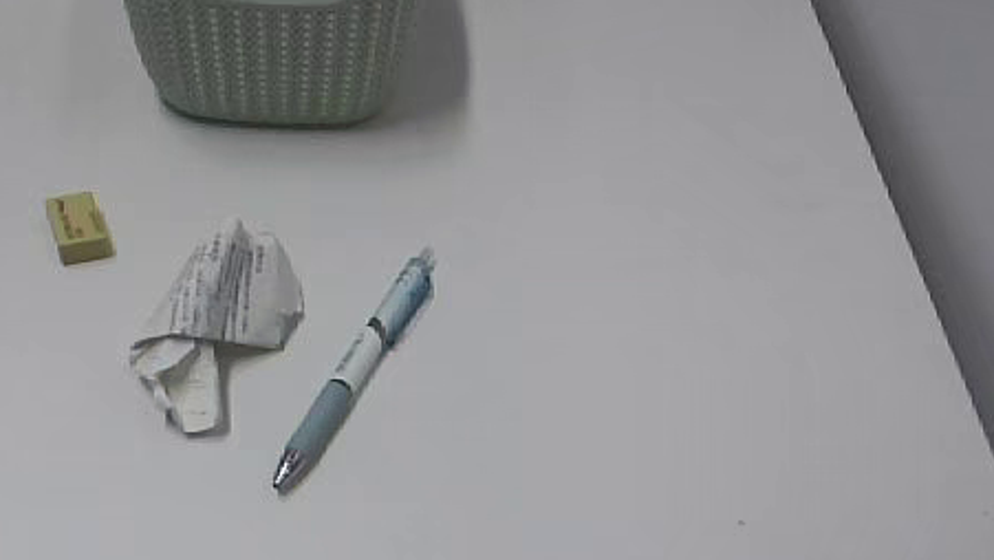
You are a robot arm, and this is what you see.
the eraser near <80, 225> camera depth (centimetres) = 47
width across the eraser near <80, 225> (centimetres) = 2
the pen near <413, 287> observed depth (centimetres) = 47
